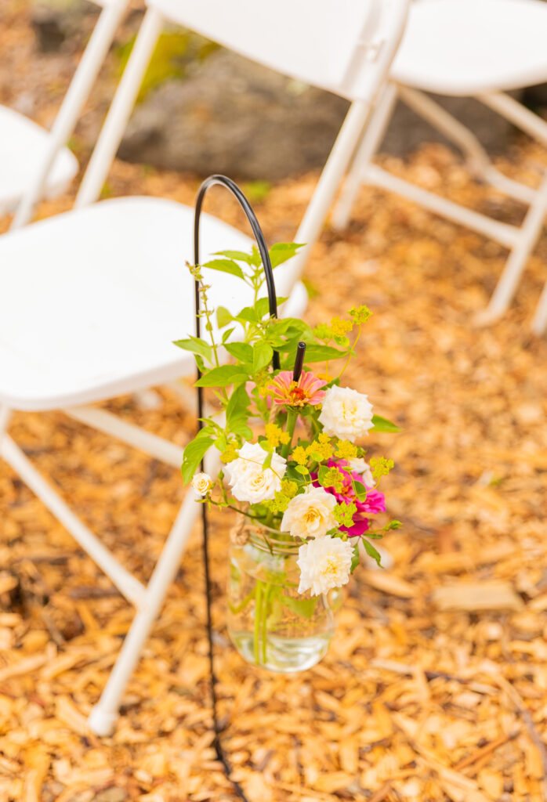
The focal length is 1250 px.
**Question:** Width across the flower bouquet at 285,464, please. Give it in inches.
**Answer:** It measures about 6.0 in.

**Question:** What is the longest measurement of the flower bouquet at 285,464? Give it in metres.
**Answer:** About 0.318 m, I think.

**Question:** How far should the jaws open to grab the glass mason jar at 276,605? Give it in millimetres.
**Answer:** 97 mm, roughly.

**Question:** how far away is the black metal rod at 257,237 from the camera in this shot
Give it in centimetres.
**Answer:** Estimated at 92.6 cm.

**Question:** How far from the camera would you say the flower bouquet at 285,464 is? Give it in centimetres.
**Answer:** 89.8 cm or so.

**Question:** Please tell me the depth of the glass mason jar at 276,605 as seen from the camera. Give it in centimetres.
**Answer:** That's 102.1 cm.

